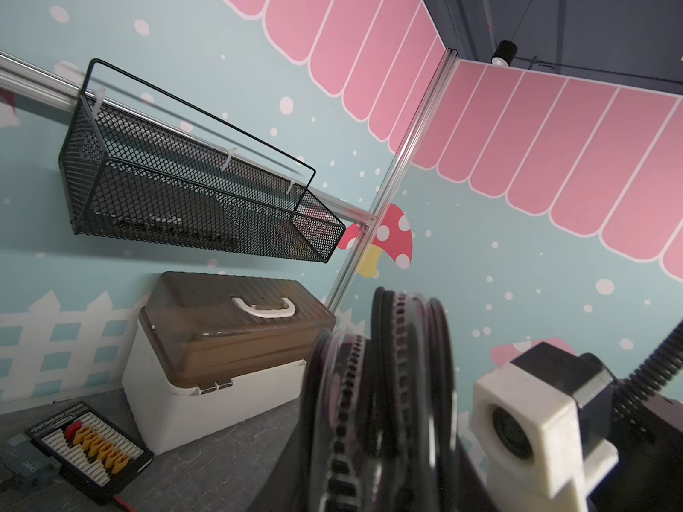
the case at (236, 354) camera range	493 mm
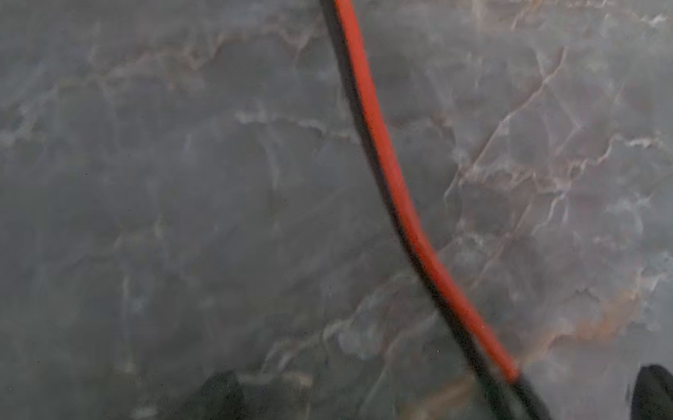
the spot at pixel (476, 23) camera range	118 mm
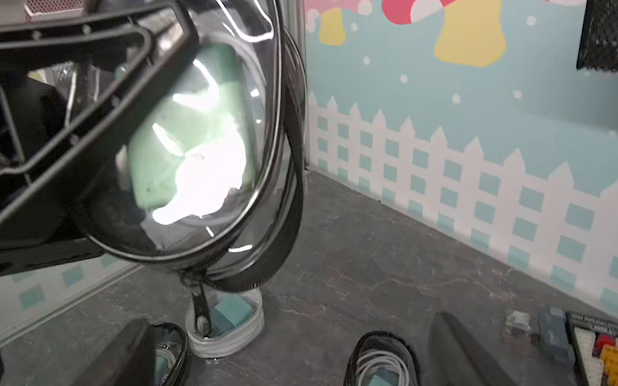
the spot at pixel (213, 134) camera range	119 mm
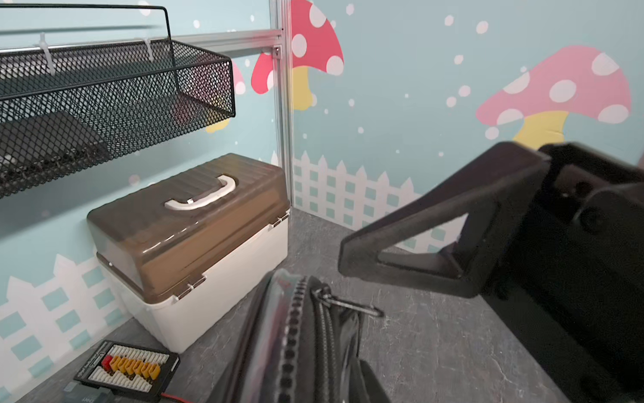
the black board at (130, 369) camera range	416 mm
